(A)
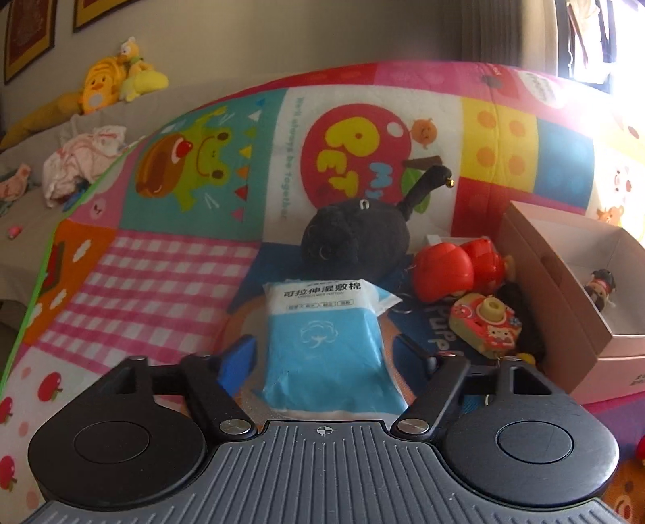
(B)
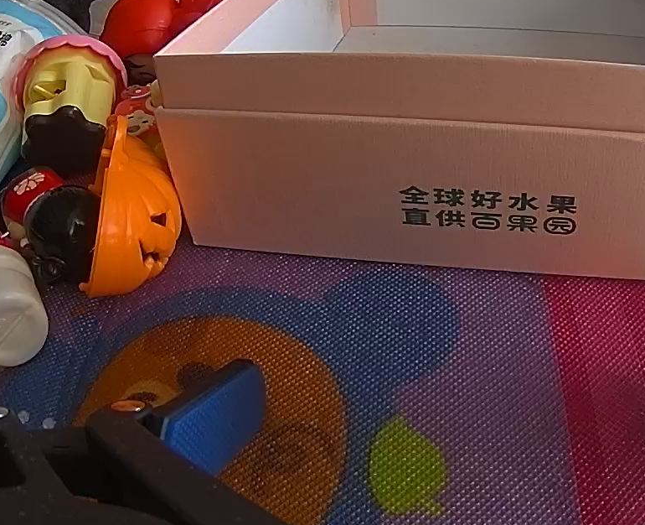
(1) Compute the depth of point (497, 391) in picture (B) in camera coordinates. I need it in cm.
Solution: 15.1 centimeters.
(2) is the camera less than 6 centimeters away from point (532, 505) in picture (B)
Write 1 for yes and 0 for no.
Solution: 0
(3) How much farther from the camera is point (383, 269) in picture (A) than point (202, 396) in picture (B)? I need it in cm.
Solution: 11.2 centimeters.
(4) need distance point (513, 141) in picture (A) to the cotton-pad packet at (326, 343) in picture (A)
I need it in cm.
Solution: 29.9 centimeters.
